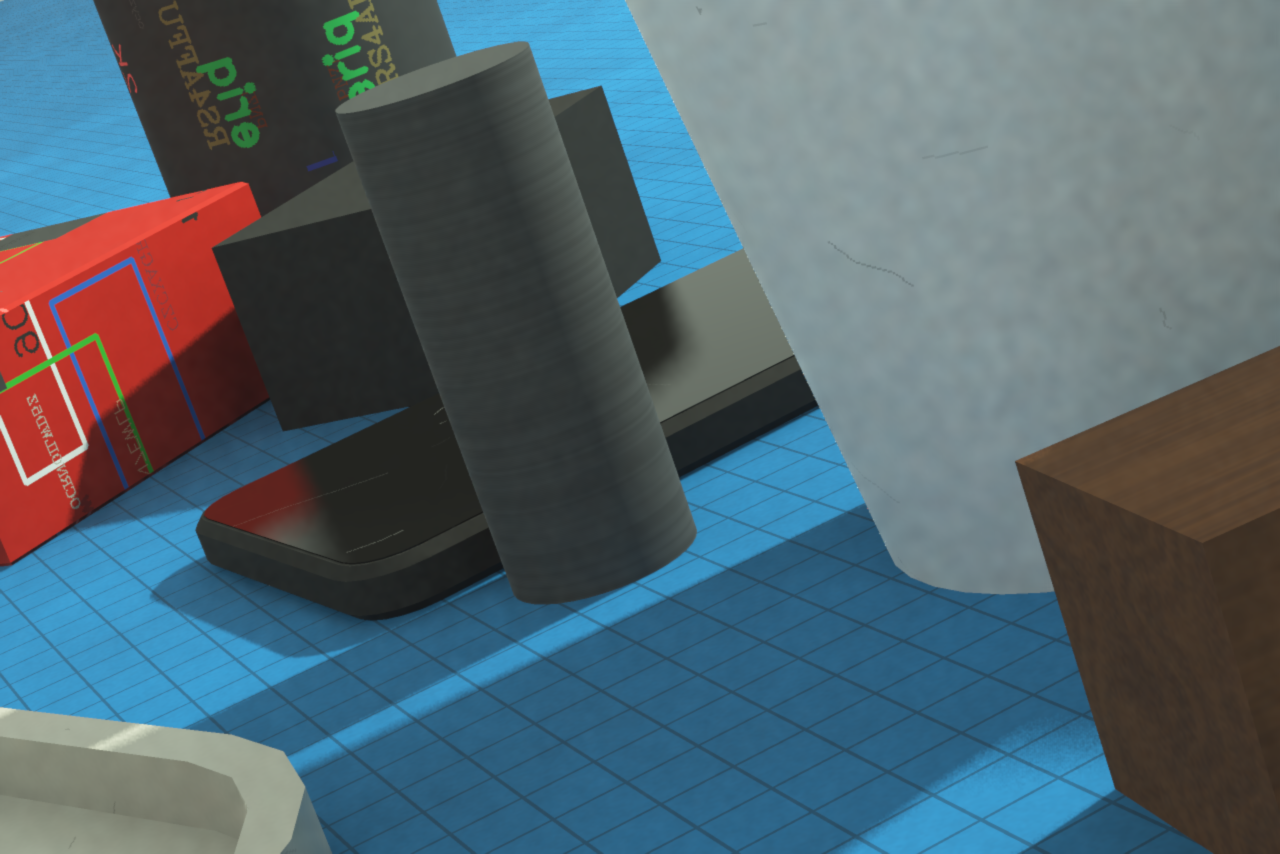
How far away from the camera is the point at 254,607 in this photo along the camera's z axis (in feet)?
1.185

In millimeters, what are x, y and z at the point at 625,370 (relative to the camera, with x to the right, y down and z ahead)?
(-2, -7, 317)

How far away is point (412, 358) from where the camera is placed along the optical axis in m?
0.437

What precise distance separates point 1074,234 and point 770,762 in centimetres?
6.0

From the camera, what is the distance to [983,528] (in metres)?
0.273

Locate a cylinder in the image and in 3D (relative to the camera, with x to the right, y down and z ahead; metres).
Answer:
(520, 323), at (-0.014, -0.012, 0.309)

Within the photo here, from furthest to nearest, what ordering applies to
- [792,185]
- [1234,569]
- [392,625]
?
1. [392,625]
2. [792,185]
3. [1234,569]

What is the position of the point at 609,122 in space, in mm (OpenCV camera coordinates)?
(-6, -56, 475)

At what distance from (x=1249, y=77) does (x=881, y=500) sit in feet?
0.207

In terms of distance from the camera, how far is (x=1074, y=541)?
21.2cm

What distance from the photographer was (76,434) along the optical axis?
1.448ft

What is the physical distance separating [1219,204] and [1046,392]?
0.025 metres

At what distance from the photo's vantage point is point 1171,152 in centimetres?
25.1

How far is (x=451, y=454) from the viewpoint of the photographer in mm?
371

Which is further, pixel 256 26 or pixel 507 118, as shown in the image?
pixel 256 26

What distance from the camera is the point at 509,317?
30.9 centimetres

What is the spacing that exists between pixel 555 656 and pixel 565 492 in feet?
0.073

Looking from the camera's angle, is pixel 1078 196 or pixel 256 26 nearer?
pixel 1078 196
